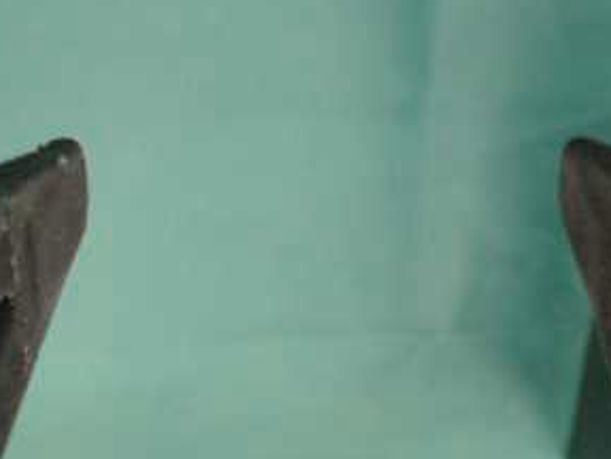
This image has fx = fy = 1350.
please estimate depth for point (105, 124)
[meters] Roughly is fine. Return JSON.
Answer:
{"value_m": 0.40}
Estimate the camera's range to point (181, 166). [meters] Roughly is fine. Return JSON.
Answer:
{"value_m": 0.41}
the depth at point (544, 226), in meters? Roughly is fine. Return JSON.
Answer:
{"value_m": 0.44}
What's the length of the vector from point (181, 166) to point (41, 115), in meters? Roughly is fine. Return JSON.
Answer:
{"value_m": 0.05}
